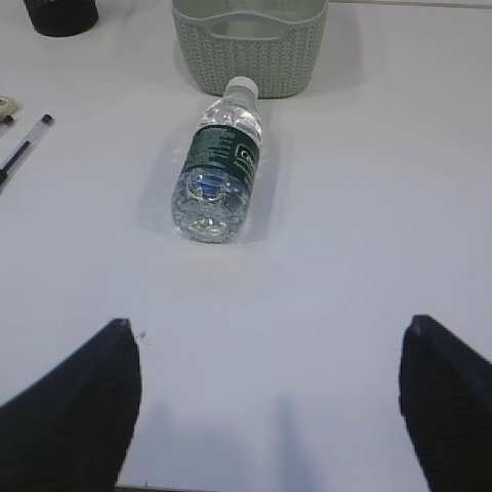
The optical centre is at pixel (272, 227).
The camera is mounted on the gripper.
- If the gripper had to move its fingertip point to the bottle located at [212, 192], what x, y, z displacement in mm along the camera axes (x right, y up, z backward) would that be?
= (-44, 52, -260)
